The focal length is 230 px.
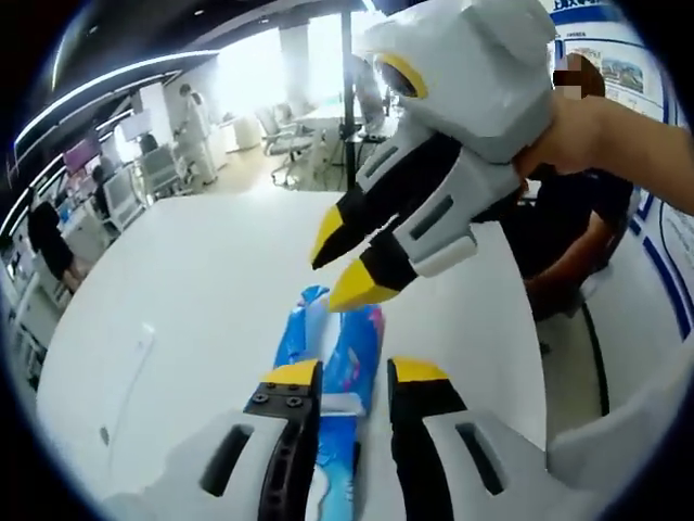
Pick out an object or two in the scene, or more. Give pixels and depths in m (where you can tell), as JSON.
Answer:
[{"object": "soft blue pack", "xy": [345, 337], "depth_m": 0.204}, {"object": "seated person", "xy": [564, 216]}, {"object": "white round table", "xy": [195, 315], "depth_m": 0.286}]

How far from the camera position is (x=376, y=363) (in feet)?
0.75

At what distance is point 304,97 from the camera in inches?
109.55

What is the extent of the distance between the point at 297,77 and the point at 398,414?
4755 millimetres

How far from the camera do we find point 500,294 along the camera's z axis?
292 millimetres

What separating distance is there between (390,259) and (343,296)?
0.04 metres

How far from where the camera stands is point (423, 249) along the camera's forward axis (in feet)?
0.34

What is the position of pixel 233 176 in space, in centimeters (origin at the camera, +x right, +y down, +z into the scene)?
(-171.8, -115.9, 276.1)

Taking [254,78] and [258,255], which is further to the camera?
[254,78]

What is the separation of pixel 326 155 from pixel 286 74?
2.50m

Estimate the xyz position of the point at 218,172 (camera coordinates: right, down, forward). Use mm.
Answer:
(-2199, -1388, 3017)

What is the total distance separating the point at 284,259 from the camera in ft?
1.21

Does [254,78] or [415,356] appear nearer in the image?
[415,356]

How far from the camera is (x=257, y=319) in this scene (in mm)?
284

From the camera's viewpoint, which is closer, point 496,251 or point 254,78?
point 496,251

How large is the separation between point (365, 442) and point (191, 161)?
3679 mm

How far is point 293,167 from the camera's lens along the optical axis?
8.251ft

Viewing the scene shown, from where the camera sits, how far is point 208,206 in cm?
54.4
